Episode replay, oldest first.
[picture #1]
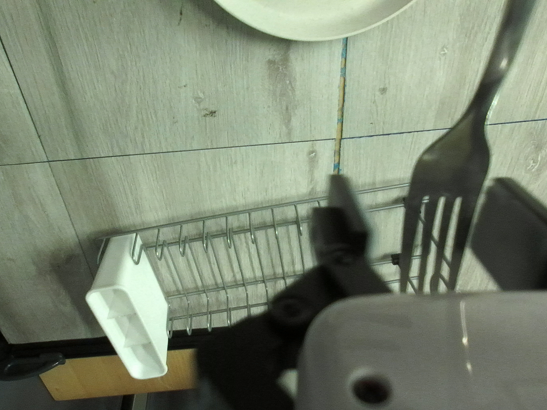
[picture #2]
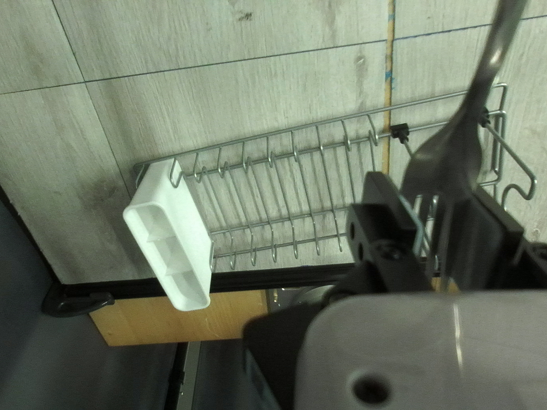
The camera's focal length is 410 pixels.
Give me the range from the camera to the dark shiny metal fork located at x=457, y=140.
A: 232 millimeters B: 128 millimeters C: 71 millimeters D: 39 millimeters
B: 128 millimeters
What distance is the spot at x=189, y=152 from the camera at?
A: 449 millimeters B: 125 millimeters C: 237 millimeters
A: 449 millimeters
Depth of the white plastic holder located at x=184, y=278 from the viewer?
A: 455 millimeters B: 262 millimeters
A: 455 millimeters
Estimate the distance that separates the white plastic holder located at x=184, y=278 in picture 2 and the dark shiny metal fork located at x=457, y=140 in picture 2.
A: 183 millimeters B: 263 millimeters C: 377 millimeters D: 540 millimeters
C: 377 millimeters
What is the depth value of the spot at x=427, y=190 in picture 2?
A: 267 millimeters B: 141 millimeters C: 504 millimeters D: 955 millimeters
B: 141 millimeters
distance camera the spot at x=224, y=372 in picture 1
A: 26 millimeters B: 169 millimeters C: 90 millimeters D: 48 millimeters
C: 90 millimeters
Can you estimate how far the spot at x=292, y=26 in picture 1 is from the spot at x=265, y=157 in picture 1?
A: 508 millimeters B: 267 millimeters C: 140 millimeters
C: 140 millimeters
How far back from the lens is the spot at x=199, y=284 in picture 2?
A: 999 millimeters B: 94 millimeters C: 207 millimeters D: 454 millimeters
D: 454 millimeters
